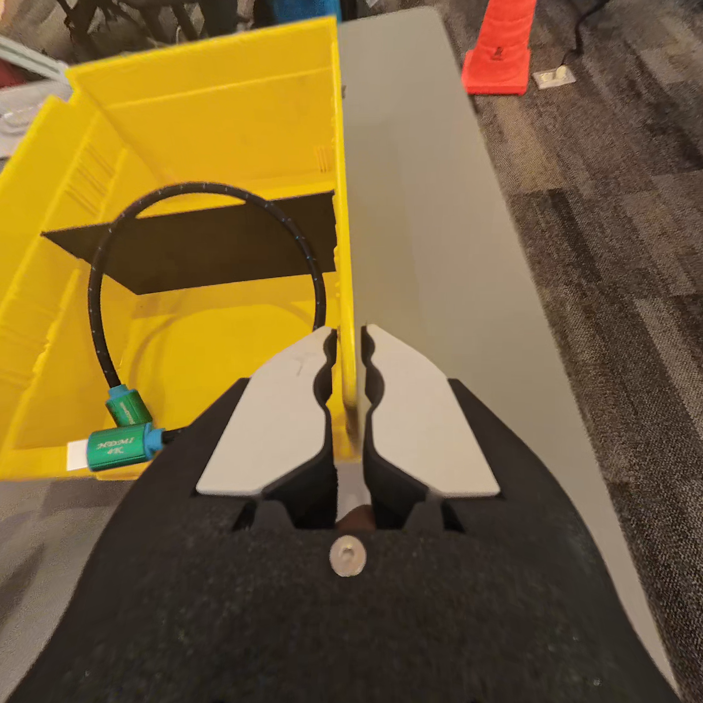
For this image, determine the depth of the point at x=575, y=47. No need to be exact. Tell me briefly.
Depth: 141 cm.
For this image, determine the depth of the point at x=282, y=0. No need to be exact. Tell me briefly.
Depth: 140 cm.
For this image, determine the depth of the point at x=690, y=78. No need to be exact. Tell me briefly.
Depth: 124 cm.
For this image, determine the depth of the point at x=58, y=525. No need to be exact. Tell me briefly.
Depth: 20 cm.
